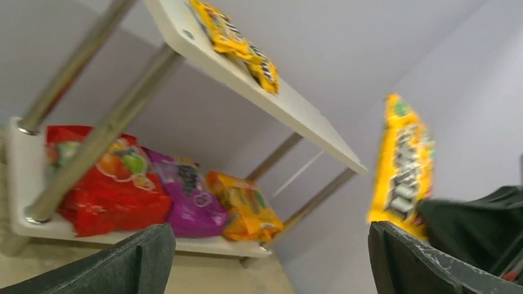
Quick check: the yellow candy bag @ (406, 151) or the yellow packet @ (230, 44), which is closer to the claw?
the yellow candy bag

